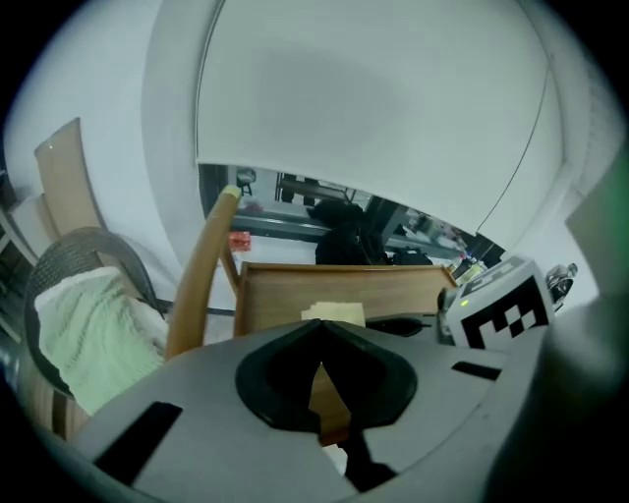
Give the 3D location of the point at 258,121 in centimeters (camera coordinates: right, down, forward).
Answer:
(-17.4, -38.1, 34.1)

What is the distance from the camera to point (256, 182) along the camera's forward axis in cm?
123.3

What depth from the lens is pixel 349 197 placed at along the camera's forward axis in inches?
52.03

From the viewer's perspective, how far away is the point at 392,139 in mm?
414

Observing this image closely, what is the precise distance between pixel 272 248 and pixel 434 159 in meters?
0.82

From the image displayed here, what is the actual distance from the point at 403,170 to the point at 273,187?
3.746ft

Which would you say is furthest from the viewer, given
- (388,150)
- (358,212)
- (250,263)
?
(358,212)

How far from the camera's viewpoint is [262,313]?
0.22m

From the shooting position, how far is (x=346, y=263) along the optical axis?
653 millimetres

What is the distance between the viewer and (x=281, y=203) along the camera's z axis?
1.03 metres

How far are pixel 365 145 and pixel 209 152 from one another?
0.52 metres

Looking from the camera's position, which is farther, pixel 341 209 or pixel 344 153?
pixel 341 209

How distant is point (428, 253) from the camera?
3.613 ft

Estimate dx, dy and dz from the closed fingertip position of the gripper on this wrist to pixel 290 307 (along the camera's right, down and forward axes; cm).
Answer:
(-5.4, 4.4, 13.0)

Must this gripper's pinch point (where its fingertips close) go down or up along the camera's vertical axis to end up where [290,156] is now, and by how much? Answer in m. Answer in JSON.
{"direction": "up", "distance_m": 0.353}

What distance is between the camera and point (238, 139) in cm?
36.5

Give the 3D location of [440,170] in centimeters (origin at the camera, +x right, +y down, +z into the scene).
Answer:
(53.8, -34.8, 49.4)

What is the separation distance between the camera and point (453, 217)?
684mm

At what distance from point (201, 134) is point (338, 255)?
68.7cm

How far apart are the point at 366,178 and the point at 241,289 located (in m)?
0.53

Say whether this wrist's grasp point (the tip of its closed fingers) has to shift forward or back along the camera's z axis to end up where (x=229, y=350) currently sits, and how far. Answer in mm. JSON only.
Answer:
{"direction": "back", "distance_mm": 55}

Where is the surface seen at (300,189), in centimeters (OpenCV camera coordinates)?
(-15.1, -52.6, 122.6)

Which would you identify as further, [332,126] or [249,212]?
[249,212]

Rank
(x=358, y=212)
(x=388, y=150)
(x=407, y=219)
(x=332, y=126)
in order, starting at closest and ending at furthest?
(x=332, y=126)
(x=388, y=150)
(x=358, y=212)
(x=407, y=219)

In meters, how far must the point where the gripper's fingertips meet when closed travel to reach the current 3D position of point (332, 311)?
0.06

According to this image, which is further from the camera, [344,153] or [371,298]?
[344,153]

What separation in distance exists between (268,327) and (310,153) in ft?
1.60
